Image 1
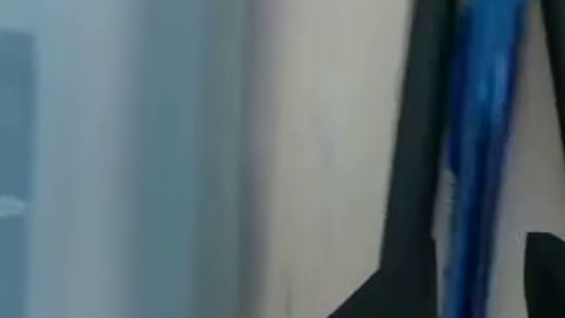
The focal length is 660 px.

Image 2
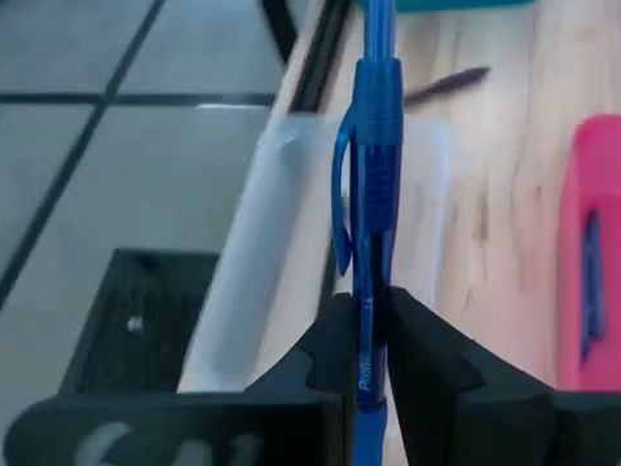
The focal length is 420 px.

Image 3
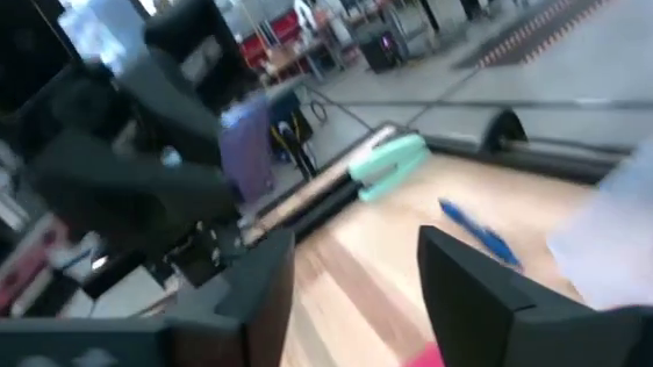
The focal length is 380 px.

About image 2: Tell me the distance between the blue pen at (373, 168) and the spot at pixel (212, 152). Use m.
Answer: approximately 1.544 m
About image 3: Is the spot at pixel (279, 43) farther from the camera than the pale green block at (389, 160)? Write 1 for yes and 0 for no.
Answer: 1
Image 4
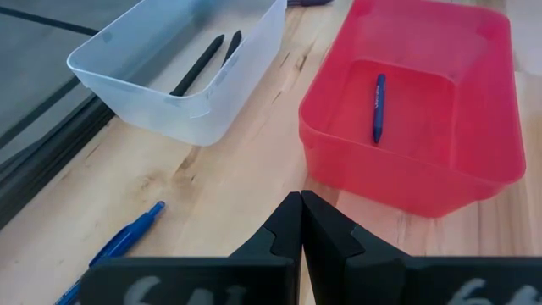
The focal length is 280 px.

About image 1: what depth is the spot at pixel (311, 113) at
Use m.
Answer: approximately 0.141 m
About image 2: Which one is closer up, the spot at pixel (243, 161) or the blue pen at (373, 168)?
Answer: the blue pen at (373, 168)
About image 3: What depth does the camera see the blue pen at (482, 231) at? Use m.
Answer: approximately 0.343 m
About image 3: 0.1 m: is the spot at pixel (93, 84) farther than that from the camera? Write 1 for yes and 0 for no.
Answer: 1
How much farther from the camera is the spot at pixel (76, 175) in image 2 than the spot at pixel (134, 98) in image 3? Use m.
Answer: 1.520 m
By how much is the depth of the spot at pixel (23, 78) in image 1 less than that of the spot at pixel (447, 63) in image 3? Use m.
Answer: 3.639 m
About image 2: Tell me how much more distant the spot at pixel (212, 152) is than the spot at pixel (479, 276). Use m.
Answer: approximately 1.288 m
